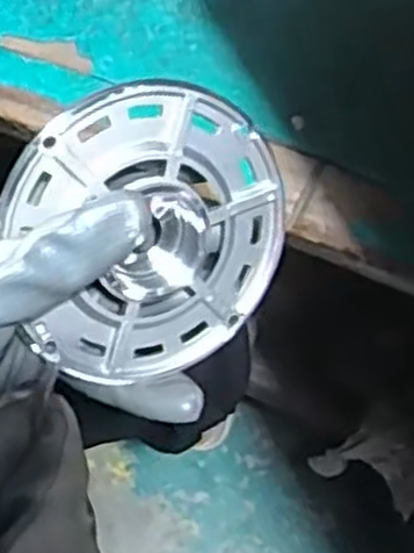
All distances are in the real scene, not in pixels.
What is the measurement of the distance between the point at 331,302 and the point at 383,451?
19.7 cm

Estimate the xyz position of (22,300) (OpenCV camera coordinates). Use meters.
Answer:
(-0.058, 0.008, 0.275)

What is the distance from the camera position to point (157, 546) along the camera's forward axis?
108.7 cm

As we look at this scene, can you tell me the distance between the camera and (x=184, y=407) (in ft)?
1.082

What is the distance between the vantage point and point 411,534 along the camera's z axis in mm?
1086

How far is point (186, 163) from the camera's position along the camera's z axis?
311mm

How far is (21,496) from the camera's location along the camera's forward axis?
0.277m

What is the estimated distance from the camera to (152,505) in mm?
1104

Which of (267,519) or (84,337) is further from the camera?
(267,519)

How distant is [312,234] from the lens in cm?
45.3

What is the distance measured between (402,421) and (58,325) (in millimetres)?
615

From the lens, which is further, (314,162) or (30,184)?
(314,162)

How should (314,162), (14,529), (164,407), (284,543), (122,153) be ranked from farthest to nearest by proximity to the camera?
(284,543), (314,162), (164,407), (122,153), (14,529)

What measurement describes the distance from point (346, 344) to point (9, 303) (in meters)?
0.776

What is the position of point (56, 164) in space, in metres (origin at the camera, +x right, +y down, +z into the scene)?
(-0.051, -0.038, 0.292)

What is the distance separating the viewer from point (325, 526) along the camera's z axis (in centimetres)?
109.9

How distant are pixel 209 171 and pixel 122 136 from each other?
37 millimetres

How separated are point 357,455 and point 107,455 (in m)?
0.344

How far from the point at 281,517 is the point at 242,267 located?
82.1 cm

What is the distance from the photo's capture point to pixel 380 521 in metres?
1.097

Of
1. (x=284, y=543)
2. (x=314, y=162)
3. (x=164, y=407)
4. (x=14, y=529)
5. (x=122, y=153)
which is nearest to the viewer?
(x=14, y=529)

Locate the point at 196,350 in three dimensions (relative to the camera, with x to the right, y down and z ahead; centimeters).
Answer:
(-0.4, 2.8, 34.4)
